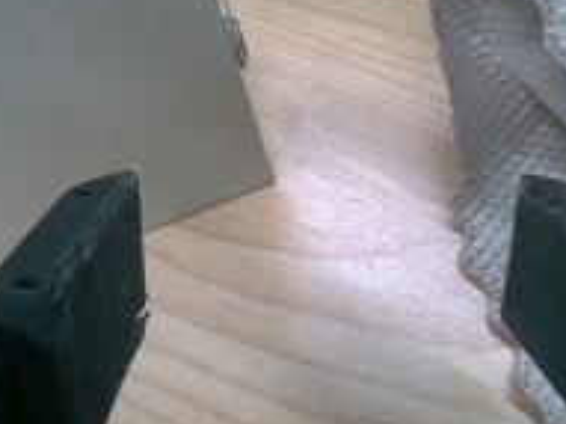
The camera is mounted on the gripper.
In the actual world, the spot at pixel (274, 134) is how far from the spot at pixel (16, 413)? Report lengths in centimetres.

11 cm

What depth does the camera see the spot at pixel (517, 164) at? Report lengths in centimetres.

15 cm

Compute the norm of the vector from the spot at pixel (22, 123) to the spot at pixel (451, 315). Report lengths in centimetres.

9 cm

